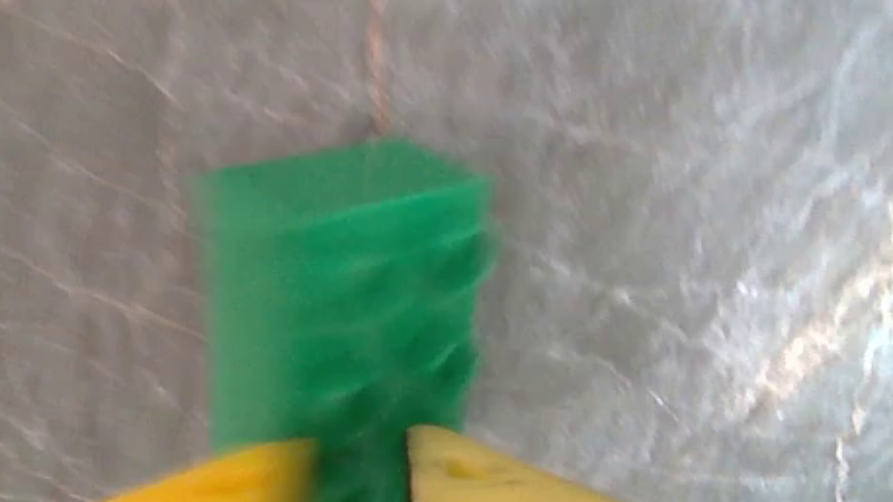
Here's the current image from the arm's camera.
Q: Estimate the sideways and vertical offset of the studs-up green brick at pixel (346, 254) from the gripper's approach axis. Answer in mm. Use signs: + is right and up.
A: -1, 26
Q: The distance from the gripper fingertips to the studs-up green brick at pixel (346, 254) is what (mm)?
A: 27
